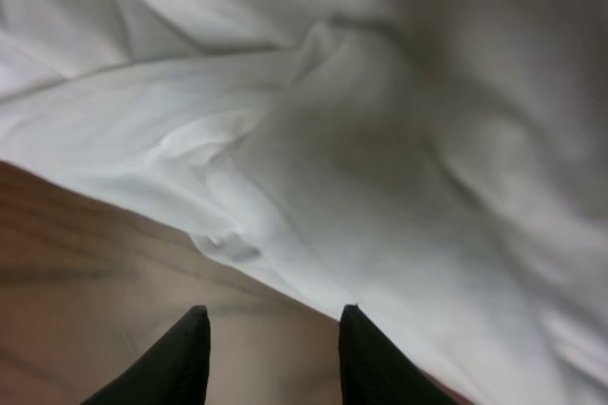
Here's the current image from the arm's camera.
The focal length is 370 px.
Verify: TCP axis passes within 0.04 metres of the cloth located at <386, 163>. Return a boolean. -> false
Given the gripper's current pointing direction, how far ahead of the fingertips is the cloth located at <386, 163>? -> about 0.096 metres
